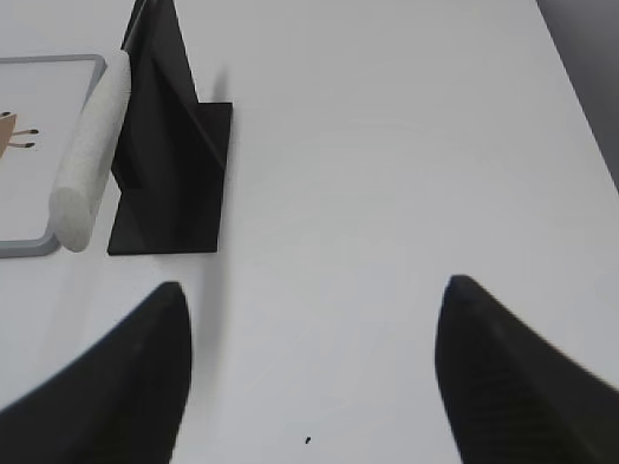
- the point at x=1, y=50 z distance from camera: 56.9 centimeters.
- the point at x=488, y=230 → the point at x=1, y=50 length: 48.8 centimeters.
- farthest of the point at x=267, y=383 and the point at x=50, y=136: The point at x=50, y=136.
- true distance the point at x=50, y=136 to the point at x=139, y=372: 45.7 centimeters.
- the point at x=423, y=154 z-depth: 47.5 centimeters.
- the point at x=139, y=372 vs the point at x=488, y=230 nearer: The point at x=139, y=372.
